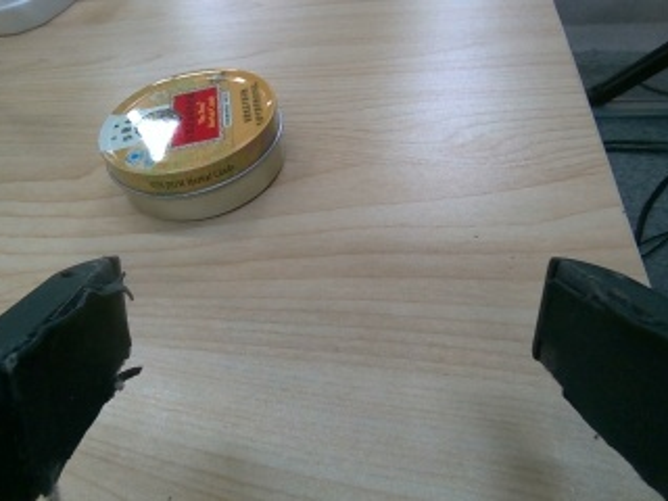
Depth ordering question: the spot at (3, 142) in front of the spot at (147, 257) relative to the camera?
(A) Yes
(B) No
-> B
